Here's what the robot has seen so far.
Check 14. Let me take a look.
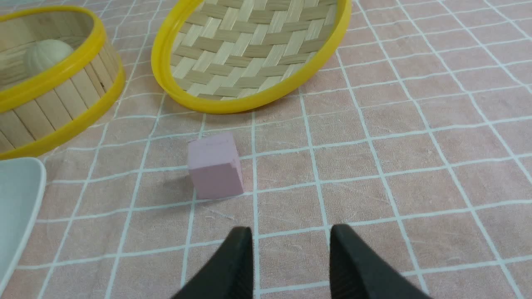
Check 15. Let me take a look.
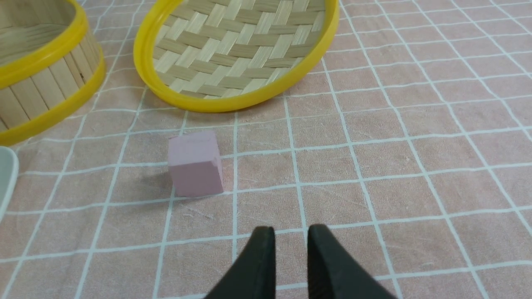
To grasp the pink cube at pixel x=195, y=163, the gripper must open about 4 centimetres.
